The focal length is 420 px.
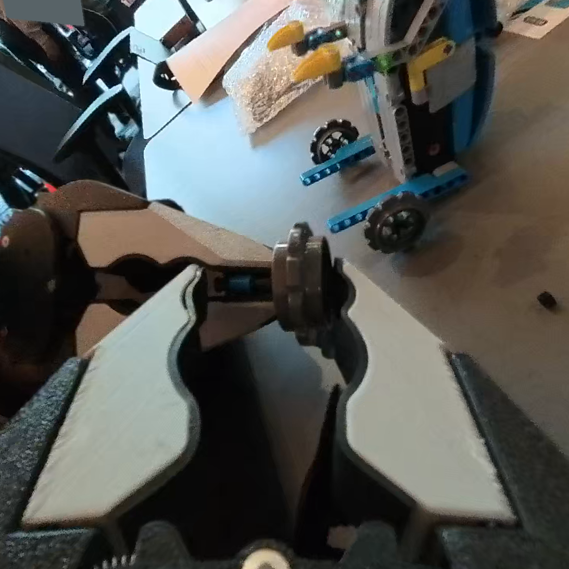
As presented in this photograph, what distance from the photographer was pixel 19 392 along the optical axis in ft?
1.143

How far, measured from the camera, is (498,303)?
214 millimetres

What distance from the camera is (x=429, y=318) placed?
230mm

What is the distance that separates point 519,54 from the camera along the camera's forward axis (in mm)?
308

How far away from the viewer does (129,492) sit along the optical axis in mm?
62

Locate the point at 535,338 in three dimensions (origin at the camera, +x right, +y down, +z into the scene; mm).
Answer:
(115, 26, 195)

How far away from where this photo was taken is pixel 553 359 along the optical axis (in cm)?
18.6

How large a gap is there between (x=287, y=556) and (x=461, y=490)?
0.029 metres

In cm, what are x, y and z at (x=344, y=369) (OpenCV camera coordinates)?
(1.6, 2.3, 11.0)

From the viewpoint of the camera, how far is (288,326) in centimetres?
13.2

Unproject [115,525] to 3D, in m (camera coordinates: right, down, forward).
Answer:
(-0.025, 0.036, 0.060)

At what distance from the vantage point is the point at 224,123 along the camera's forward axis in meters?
0.538

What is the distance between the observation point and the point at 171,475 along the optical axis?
0.066 metres
